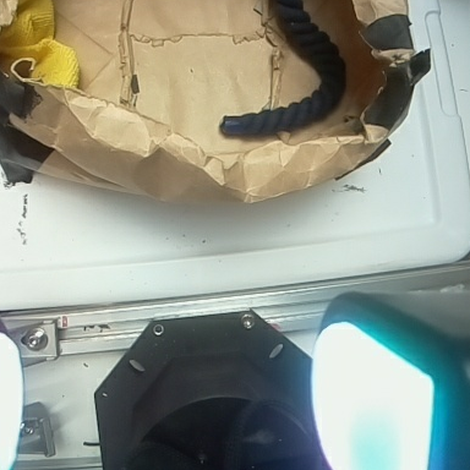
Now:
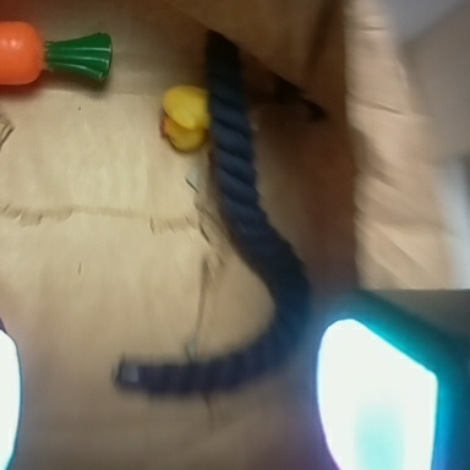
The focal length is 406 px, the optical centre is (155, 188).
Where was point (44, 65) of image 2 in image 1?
out of view
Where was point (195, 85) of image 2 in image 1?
out of view
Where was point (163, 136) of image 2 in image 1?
out of view
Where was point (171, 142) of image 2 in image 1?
out of view
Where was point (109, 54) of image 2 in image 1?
out of view
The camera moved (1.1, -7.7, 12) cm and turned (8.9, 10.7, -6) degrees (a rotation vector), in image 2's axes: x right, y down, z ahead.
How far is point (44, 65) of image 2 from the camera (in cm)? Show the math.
In image 1: out of view, so can't triangulate
Estimated depth ≈ 19.2 cm
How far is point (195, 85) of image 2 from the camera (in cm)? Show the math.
In image 1: out of view, so can't triangulate
Estimated depth ≈ 21.1 cm
